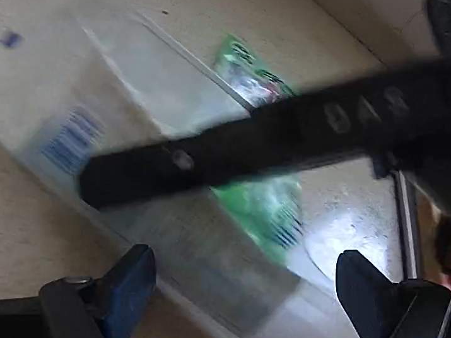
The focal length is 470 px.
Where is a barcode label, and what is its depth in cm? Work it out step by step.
Position in the image: (68, 150)
Endpoints: (55, 166), (93, 118)
Size in pixels = sqrt((93 - 55)^2 + (166 - 118)^2) = 61 px
Real size ≈ 2.2 cm
Distance = focal length * real size / size in pixels = 470 * 2.2 / 61 = 17.0 cm
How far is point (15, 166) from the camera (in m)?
0.154
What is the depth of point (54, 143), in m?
0.158
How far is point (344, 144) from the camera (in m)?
0.124
